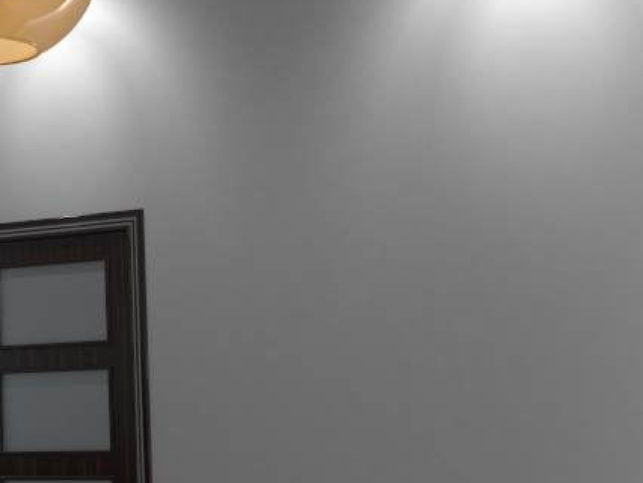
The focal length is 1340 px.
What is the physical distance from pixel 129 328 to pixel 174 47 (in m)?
1.14

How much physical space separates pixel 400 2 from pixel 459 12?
0.23 m

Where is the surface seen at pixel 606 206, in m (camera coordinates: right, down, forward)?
(0.97, -0.12, 4.69)

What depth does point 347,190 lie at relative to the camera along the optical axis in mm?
5051

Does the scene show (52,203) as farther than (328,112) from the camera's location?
Yes

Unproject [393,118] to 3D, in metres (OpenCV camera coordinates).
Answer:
(0.26, -0.45, 5.00)

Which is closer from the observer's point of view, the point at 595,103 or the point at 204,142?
the point at 595,103

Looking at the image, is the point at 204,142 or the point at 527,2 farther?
the point at 204,142

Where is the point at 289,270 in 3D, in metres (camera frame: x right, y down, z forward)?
(-0.13, 0.11, 5.11)

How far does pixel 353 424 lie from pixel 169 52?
1670mm

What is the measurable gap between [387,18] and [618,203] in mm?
1102

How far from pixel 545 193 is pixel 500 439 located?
878 millimetres

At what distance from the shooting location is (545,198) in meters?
4.77

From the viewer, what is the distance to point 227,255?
522 centimetres

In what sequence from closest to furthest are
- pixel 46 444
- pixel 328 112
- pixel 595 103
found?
pixel 595 103 → pixel 328 112 → pixel 46 444

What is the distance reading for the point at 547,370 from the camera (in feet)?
15.5

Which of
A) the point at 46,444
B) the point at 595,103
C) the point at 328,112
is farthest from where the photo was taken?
the point at 46,444

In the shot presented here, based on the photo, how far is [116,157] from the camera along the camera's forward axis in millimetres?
5438

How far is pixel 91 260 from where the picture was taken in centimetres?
546

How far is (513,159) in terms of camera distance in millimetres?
4823

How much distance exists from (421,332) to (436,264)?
0.25m

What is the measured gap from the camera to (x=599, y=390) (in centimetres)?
464

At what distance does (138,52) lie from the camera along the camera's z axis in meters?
5.44
